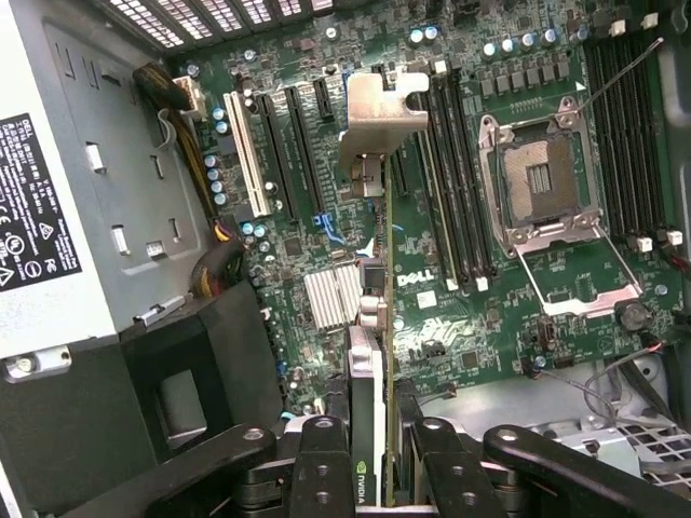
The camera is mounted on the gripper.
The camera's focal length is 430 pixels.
### From the camera, how far is pixel column 129, row 116 in cm? Just the number.
23.1

### From the camera, how far is the CPU socket at column 541, row 182 in cm? Just the number.
30.0

### From the camera, how far is pixel column 137, row 181 in cm? Just the number.
22.4

### From the camera, how far is pixel column 543, row 334 in cm? Just the number.
31.0

### From the camera, how far is pixel column 501, row 446 in cm? Just the number.
9.8

### From the camera, how far is pixel column 478, row 85 in cm? Just the number.
29.3

